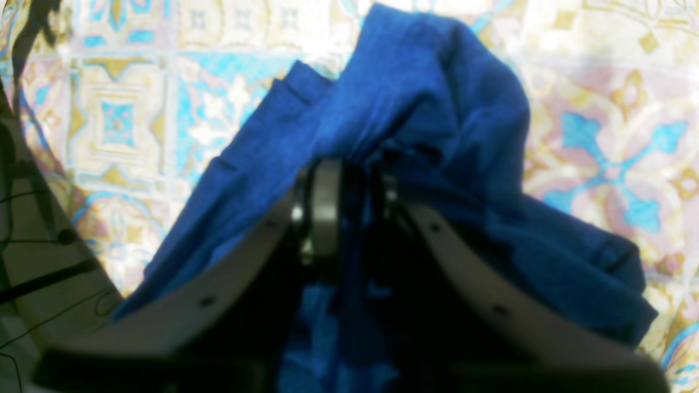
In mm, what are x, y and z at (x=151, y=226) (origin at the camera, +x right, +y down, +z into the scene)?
(-132, 20, 198)

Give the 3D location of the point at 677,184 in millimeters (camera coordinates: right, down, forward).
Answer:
(128, -5, 115)

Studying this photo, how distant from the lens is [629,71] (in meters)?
0.11

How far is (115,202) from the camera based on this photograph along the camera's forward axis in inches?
8.03

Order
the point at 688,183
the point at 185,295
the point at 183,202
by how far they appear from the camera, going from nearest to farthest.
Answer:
the point at 185,295 → the point at 688,183 → the point at 183,202

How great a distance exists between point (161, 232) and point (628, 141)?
0.25m

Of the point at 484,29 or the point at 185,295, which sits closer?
the point at 185,295

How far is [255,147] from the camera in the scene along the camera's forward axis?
5.52 inches

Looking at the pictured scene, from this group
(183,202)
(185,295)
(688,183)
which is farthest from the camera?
(183,202)

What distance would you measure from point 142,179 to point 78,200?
65mm

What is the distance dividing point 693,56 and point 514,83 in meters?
0.06

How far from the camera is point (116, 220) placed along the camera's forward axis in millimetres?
206

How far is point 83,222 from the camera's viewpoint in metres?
0.22

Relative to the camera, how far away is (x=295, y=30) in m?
0.15

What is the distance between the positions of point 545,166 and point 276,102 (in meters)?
0.12

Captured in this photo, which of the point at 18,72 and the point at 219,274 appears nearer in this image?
the point at 219,274

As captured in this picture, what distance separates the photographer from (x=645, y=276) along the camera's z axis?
122mm

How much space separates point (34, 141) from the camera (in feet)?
0.72

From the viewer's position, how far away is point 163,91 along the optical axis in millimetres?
179

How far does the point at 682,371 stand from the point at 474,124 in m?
0.14

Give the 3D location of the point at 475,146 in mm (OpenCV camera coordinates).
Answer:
(48, -19, 114)

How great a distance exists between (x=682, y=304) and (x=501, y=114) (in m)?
0.11

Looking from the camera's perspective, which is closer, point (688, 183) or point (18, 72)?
point (688, 183)
